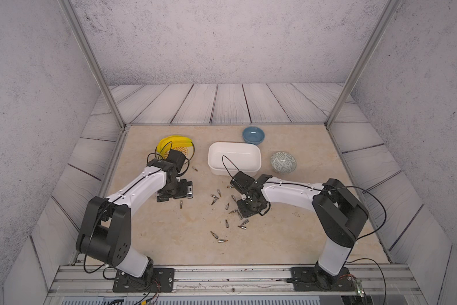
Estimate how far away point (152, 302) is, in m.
0.708
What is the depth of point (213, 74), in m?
1.044
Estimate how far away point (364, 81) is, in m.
0.984
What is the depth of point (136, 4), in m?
0.816
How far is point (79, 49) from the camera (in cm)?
90.6
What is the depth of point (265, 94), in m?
1.130
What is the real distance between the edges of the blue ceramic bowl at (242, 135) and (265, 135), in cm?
11.6
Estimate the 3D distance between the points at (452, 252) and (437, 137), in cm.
33.4
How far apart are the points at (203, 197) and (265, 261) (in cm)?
33.8
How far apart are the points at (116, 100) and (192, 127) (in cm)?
42.2
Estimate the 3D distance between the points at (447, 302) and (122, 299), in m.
0.994
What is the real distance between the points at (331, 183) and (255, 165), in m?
0.537
